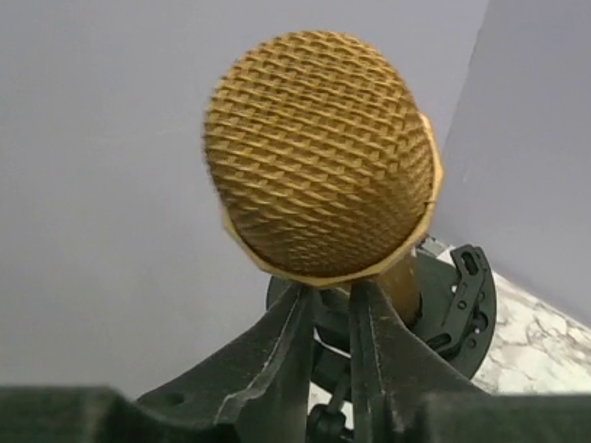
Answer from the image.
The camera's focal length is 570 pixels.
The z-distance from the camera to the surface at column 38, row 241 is 32.5 cm.
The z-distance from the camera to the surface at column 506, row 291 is 70.8 cm.
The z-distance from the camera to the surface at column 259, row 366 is 9.0 cm.
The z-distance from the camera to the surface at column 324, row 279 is 12.1 cm.
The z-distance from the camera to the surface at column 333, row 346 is 25.2 cm.
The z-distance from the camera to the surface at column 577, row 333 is 66.4 cm.
